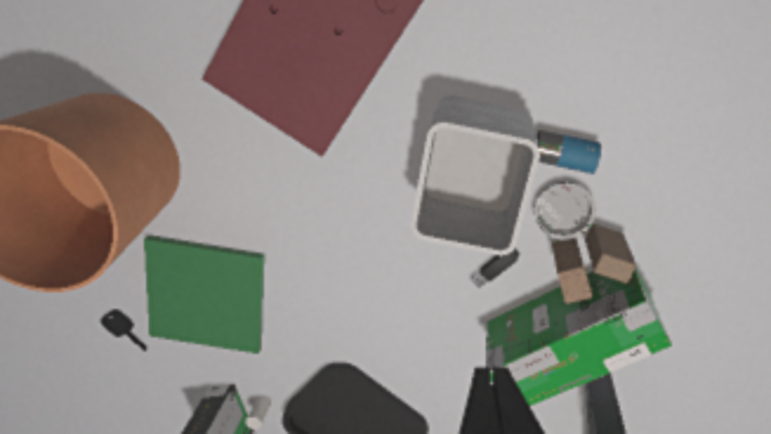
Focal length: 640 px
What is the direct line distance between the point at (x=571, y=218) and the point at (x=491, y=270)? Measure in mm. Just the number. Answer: 83
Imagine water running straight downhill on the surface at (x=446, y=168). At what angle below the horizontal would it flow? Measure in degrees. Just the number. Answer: 0
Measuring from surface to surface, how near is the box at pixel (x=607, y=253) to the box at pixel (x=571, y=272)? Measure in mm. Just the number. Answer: 6
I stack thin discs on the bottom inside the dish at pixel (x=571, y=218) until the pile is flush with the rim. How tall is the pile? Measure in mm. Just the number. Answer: 9
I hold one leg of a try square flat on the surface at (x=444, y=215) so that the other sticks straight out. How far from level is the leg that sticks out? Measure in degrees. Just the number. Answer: 0
